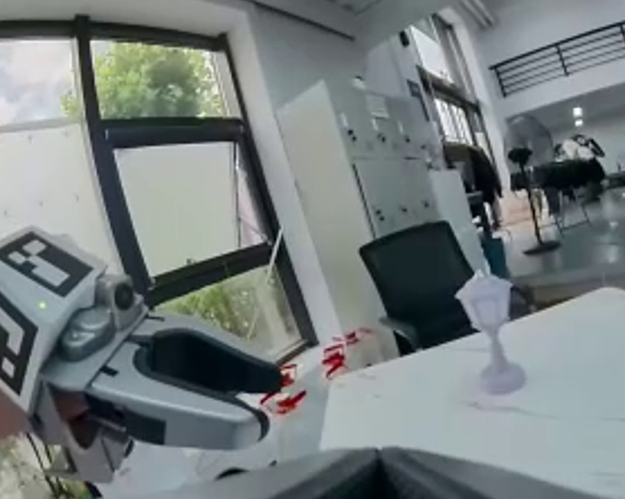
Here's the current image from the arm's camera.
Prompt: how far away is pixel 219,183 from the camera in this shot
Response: 2.17 m

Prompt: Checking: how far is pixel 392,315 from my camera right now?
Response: 1.39 m

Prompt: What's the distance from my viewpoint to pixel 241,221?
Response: 2.29 m

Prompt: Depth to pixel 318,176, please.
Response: 1.88 m

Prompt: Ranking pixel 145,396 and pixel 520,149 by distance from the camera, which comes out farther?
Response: pixel 520,149

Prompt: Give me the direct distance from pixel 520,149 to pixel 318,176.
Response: 2.39 m

